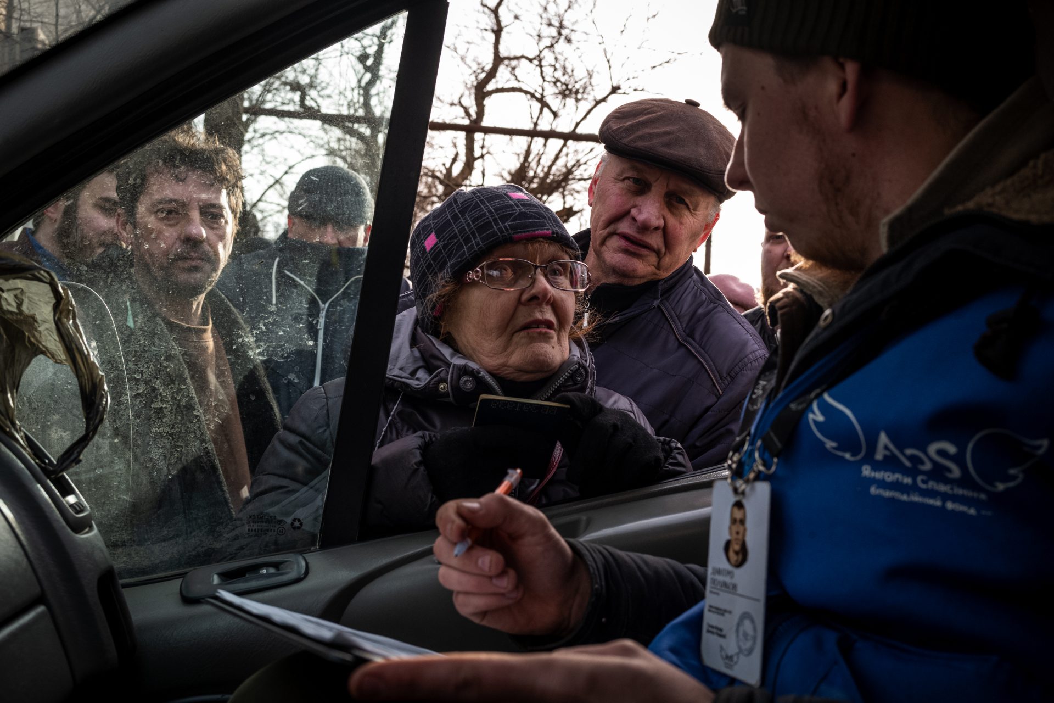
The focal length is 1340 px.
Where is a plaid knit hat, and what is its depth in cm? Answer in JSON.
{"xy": [474, 237], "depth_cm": 176.0}
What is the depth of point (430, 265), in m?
1.83
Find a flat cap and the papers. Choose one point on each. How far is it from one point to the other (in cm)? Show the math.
Flat cap: pixel (672, 139), depth: about 221.4 cm
Papers: pixel (317, 632), depth: about 92.6 cm
Difference in the image plane: about 66.7 cm
Depth difference = 221.4 - 92.6 = 128.8 cm
Distance = sqrt(difference in the image plane^2 + depth difference^2) = sqrt(66.7^2 + 128.8^2) = 145.0 cm
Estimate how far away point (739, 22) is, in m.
1.10
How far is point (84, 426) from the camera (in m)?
1.18
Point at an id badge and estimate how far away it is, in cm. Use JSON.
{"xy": [738, 582], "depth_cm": 101.4}
